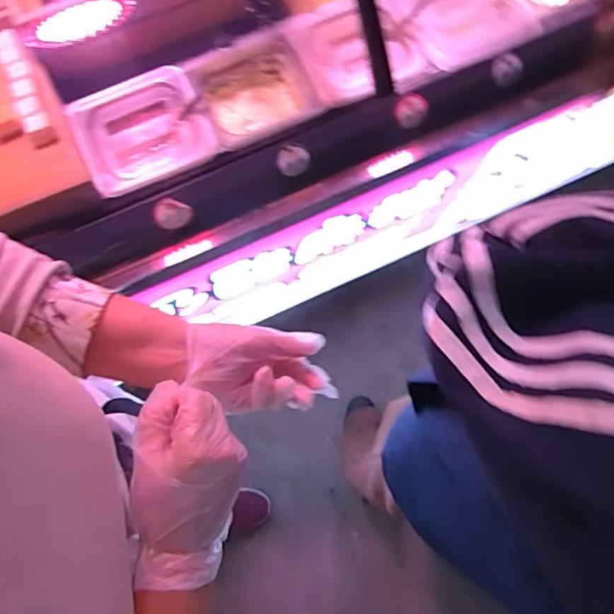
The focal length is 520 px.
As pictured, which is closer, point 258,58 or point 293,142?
point 293,142

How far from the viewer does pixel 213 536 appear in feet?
1.233

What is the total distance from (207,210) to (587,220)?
550 millimetres

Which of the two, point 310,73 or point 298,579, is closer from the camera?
point 310,73

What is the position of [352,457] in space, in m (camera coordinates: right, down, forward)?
(0.115, 0.382, 1.326)

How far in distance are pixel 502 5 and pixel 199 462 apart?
2.782 feet

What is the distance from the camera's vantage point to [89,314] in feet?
1.385

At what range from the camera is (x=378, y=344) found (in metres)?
1.552

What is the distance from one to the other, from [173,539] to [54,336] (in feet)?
0.610

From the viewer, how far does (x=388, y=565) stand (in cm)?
149.8

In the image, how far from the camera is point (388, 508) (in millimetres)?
1034

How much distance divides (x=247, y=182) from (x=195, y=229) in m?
0.104

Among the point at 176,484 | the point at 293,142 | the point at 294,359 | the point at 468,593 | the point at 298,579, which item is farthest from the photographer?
the point at 298,579

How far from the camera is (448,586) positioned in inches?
56.94

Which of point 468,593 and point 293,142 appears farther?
point 468,593

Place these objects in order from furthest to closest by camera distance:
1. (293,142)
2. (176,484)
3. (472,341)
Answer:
1. (293,142)
2. (176,484)
3. (472,341)

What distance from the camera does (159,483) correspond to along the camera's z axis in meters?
0.348

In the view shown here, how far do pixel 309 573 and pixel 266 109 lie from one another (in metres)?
1.324

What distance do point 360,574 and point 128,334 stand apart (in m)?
1.362

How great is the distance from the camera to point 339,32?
82.0cm

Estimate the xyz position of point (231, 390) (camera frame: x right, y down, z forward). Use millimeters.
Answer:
(-68, 76, 471)

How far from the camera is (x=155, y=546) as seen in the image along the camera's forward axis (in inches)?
13.91

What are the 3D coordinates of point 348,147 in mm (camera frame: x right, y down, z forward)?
(61, -233, 763)
